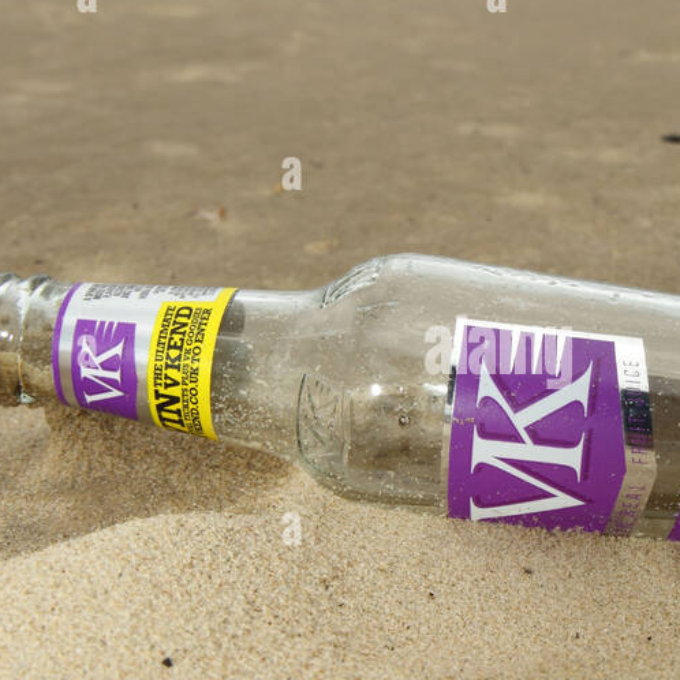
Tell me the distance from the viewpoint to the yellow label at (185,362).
Maybe 302 millimeters.
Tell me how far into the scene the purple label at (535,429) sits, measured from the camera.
It's about 283 millimeters away.
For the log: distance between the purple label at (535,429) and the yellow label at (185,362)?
roughly 78 millimeters
